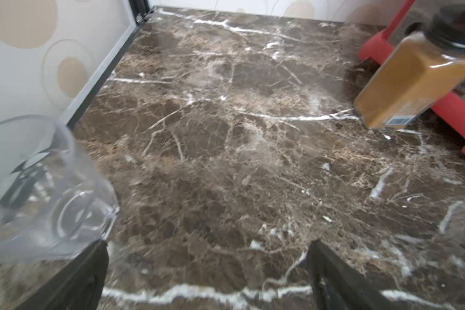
the small bottle at (434, 58) from gripper fingertips = 8.5 inches
